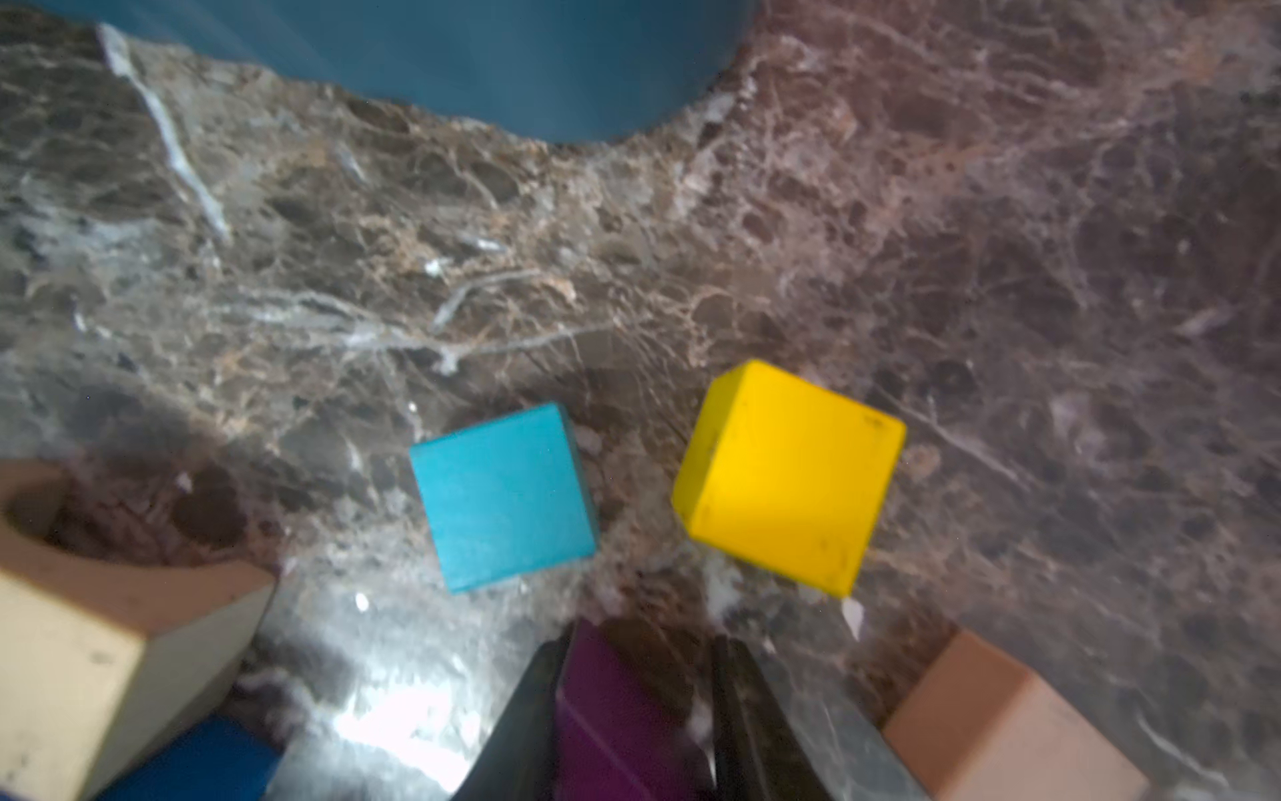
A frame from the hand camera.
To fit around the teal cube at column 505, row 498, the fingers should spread 3.1 centimetres.
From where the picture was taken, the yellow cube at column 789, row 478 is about 7.4 centimetres away.
